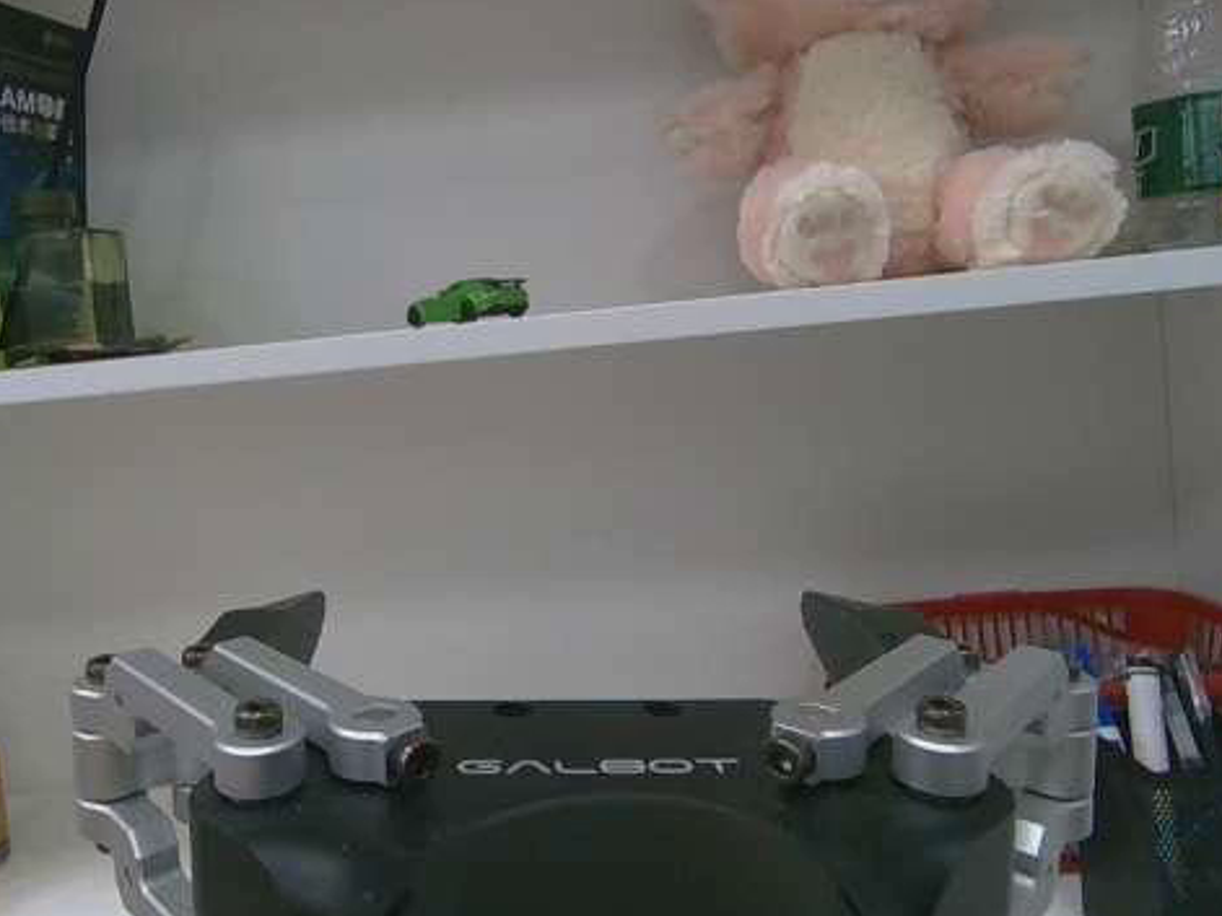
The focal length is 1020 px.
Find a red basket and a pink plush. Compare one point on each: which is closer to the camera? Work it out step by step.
Red basket: at (1065, 621), depth ~ 71.0 cm
Pink plush: at (867, 123), depth ~ 58.0 cm
Comparison: 58.0 < 71.0
Answer: pink plush
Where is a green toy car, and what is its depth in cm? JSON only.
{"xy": [483, 297], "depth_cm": 55.8}
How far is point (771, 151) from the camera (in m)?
0.605
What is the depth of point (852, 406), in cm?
73.1
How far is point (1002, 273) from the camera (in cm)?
48.6
